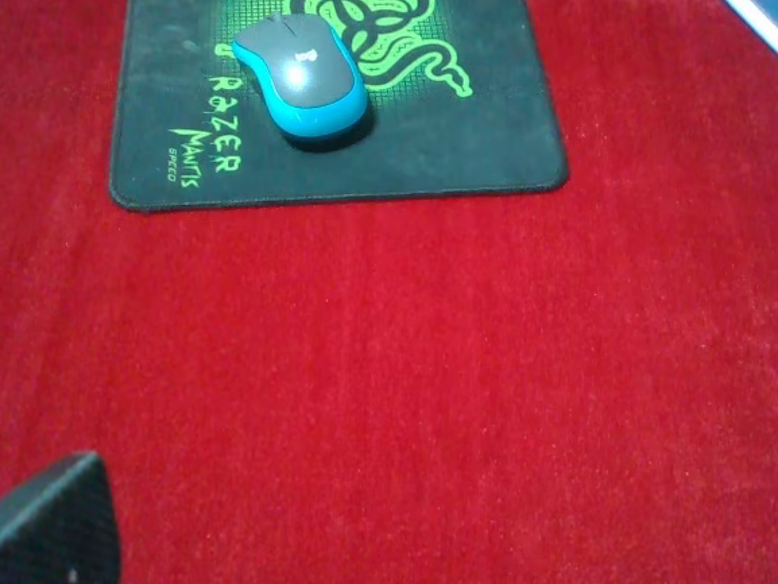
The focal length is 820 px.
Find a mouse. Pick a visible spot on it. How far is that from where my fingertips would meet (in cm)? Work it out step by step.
Where the fingertips would meet: pixel (444, 501), depth ≈ 12.4 cm
Mouse: pixel (301, 64), depth ≈ 43.3 cm
Forward = object depth − fingertip depth = 43.3 − 12.4 = 30.9 cm
Right of the fingertips ≈ -6.7 cm
Down from the fingertips ≈ -15.5 cm
Total distance = √(forward² + right² + down²) = √(30.9² + (-6.7)² + (-15.5)²) = 35.2 cm
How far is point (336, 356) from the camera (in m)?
0.384
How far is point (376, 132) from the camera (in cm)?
45.7
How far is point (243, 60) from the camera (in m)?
0.455
